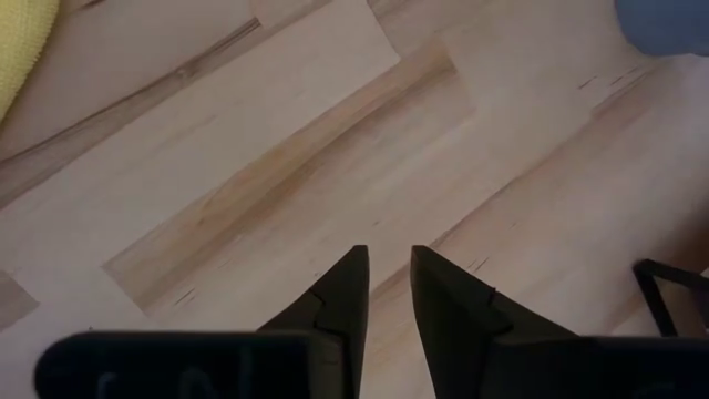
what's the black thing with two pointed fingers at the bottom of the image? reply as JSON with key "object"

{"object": "gripper"}

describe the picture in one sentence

A view past a dark two-fingered gripper at a light wood-grain surface, with a yellow textured item, a blue item and a black item partly visible at the edges.

Need to align with the point seen at (668, 22): what's my horizontal and vertical correction? Report lengths in metres.

I'd say 0.168 m right and 0.083 m up.

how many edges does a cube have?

12 edges

